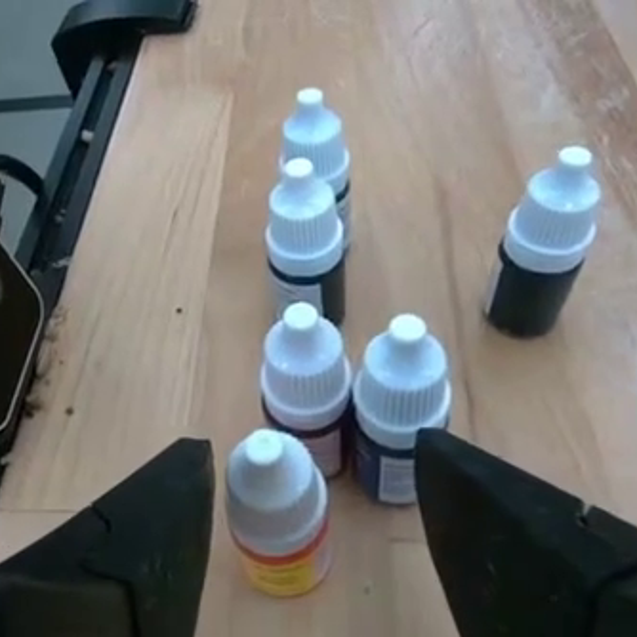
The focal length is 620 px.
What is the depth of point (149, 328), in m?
0.17
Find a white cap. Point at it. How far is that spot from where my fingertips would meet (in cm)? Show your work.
Where the fingertips would meet: at (317, 452), depth ≈ 10.9 cm
White cap: at (552, 222), depth ≈ 12.8 cm
Ahead = object depth - fingertip depth = 12.8 - 10.9 = 1.9 cm
Right of the fingertips ≈ 5.1 cm
Down from the fingertips ≈ -4.4 cm
Straight-line distance = √(ahead² + right² + down²) = √(1.9² + 5.1² + (-4.4)²) = 7.0 cm
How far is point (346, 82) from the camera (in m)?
0.23
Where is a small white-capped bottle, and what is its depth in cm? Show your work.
Position in the image: (306, 365)
Edge pixels: (261, 389), (349, 391)
Apparent size = √((349 - 261)² + (391 - 389)²) = 88 px
Physical size ≈ 1.6 cm
Distance = focal length · physical size / apparent size = 620 · 1.6 / 88 = 11.3 cm
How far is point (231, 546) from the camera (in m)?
0.13
